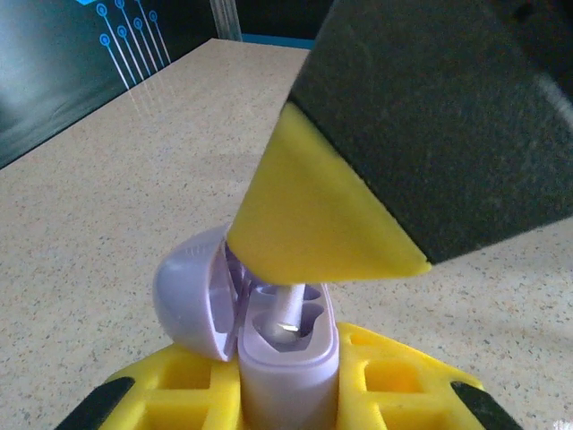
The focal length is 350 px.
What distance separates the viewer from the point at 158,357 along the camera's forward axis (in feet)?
0.22

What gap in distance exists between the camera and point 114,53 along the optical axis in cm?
58.6

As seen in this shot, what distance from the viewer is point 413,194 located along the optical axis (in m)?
0.05

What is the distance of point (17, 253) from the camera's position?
37.3 centimetres

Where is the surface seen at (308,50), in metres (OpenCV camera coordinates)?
(0.041, -0.307, 0.650)

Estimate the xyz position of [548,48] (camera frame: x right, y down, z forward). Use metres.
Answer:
(0.036, -0.022, 0.047)

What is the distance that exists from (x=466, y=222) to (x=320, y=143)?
0.03 meters

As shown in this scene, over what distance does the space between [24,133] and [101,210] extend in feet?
0.76

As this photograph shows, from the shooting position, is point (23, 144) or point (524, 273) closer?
point (524, 273)

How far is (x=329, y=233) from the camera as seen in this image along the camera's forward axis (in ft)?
0.20

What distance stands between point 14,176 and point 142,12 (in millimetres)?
352

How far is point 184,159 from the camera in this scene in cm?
45.5

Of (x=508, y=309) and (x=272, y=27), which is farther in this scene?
(x=272, y=27)

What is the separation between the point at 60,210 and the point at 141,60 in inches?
13.84

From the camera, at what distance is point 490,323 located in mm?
262

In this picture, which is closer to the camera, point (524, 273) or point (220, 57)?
point (524, 273)

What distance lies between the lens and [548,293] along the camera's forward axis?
0.895 feet

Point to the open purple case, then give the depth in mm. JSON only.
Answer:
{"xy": [282, 358], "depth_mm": 62}

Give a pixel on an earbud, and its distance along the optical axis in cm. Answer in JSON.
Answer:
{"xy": [288, 309], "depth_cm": 7.9}
